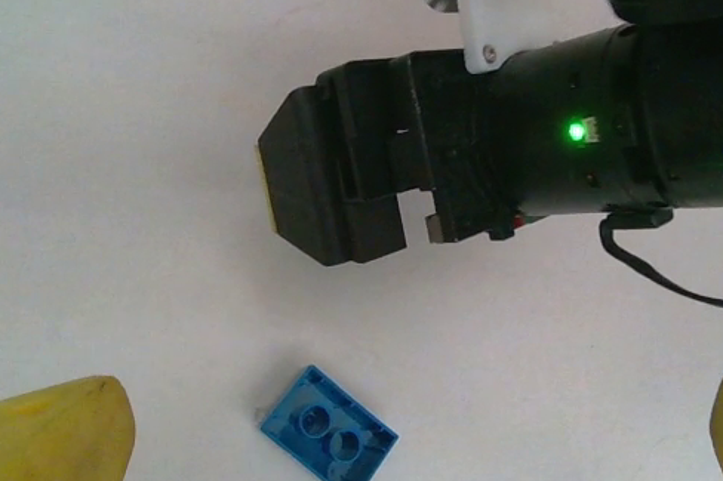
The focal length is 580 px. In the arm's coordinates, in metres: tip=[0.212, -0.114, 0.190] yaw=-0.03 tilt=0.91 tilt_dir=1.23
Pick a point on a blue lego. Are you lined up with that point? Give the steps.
Blue lego: at (319, 425)
Spot straight below the gripper: (277, 422)
Gap right in the picture ~ 0.017 m
Gap up in the picture ~ 0.000 m
Picture right, in the arm's axes = (cos(yaw), sin(yaw)) = (cos(-0.03), sin(-0.03)) = (1.000, -0.030)
Picture up, in the arm's axes = (-sin(yaw), cos(yaw)) = (0.030, 1.000)
Move = gap right * picture right + gap up * picture up = 0.017 * (1.000, -0.030) + 0.000 * (0.030, 1.000) = (0.017, -0.001) m
Target = tip + move = (0.212, -0.114) + (0.017, -0.001) = (0.229, -0.115) m
Length of the move = sqrt(0.017**2 + (-0.001)**2) = 0.017 m
Lined up (within 0.02 m)? 0.017 < 0.02, so yes
